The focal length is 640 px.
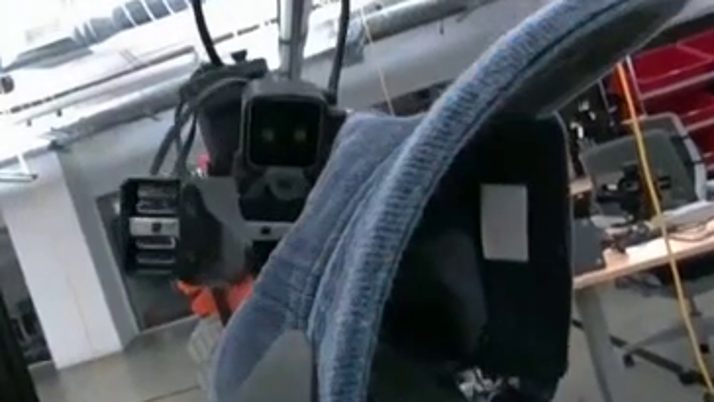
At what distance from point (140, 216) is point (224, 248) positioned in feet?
0.168

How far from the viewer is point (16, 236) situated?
521.2 cm

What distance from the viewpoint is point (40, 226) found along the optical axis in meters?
5.283

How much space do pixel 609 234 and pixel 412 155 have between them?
2913mm

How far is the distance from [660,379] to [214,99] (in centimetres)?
331.4

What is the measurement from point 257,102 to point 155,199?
0.263ft

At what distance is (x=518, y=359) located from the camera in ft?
0.454

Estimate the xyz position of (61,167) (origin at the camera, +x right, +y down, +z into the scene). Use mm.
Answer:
(-2639, -309, 5354)

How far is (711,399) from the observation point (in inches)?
113.67

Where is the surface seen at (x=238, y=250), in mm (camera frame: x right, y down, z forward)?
(-62, 25, 321)

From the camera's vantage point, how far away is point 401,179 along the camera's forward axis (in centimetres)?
8.3

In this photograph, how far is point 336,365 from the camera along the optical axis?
0.259 ft

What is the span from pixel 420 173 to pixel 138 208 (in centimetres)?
28.4

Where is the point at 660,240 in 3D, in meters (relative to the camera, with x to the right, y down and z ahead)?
(1.138, 0.157, 2.608)

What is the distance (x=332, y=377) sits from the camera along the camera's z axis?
79mm

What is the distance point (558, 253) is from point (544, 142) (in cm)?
2.3

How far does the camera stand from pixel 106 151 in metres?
5.385

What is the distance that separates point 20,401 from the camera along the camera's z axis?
2.092 feet
